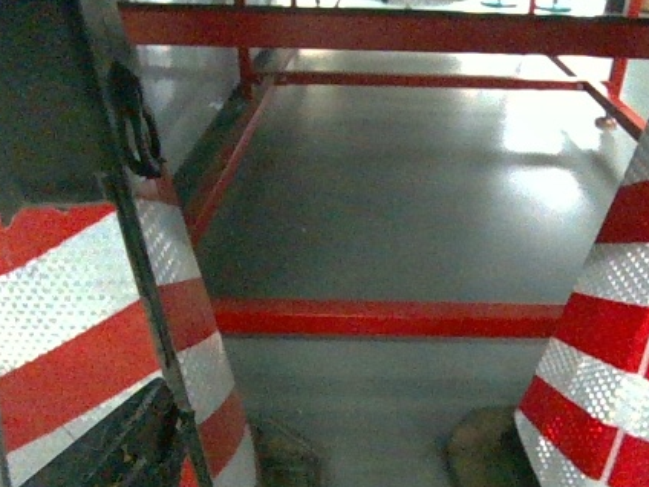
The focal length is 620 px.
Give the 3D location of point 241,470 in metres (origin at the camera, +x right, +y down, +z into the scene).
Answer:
(-0.081, 0.224, 0.608)

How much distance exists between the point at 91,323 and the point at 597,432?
1.502 feet

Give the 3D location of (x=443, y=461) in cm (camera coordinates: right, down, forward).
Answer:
(16.0, 29.6, 81.5)

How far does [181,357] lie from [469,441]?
0.496m

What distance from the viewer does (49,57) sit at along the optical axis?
38.3cm

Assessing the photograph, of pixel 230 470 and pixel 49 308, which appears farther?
pixel 230 470

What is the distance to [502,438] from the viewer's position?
809 millimetres

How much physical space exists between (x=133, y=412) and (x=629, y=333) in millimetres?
532

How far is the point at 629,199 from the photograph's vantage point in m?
0.548

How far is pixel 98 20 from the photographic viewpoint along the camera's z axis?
0.404m

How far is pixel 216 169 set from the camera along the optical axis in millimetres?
1351

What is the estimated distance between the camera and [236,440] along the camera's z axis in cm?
61.0

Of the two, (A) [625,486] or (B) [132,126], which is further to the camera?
(A) [625,486]

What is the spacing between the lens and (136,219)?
427 millimetres

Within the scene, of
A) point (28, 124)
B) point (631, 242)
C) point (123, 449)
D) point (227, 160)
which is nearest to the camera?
point (123, 449)

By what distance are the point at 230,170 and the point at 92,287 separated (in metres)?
0.967

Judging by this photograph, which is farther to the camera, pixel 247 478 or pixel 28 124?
pixel 247 478

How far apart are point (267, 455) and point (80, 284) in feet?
1.352

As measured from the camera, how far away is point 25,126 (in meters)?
0.396

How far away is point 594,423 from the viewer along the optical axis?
0.572 metres

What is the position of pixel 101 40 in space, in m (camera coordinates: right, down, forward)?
(-0.137, -0.126, 0.402)

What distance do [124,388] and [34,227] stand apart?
0.430 feet

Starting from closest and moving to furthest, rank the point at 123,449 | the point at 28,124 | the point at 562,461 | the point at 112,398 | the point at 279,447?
the point at 123,449
the point at 28,124
the point at 112,398
the point at 562,461
the point at 279,447
